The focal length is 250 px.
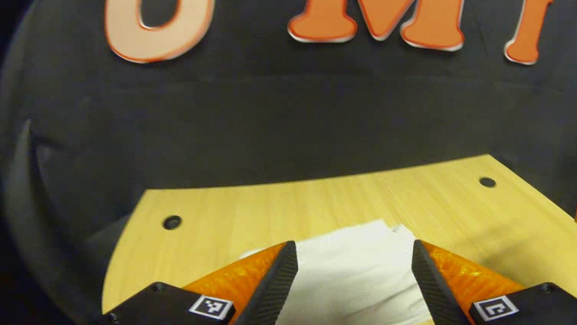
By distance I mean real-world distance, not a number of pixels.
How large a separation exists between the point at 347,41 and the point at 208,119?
1.121ft

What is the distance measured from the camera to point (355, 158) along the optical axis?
58.0 cm

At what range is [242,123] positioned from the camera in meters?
0.52

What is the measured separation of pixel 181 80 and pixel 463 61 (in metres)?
0.61

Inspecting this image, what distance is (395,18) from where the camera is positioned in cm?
33.3

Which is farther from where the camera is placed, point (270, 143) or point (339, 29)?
point (270, 143)

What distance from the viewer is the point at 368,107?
1.577 ft

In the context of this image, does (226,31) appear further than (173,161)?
No

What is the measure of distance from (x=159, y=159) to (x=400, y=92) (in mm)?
631

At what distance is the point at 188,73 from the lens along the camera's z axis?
1.446 feet

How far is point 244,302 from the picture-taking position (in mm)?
97

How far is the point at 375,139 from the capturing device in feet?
1.77

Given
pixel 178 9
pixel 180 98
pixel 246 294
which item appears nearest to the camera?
pixel 246 294

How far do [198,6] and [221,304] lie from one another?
0.47m

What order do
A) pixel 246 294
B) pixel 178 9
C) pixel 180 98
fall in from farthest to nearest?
pixel 180 98, pixel 178 9, pixel 246 294

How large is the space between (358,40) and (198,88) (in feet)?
1.09

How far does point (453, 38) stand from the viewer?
0.35 m

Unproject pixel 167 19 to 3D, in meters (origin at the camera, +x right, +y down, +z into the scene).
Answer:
(-0.254, -0.285, 0.350)

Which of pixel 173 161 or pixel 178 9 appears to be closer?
pixel 178 9

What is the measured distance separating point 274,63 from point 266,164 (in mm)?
282

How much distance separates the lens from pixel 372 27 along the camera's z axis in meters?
0.35

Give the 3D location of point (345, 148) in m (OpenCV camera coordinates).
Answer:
(0.132, -0.037, 0.561)

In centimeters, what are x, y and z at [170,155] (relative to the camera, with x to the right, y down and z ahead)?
(-31.8, -1.2, 60.3)
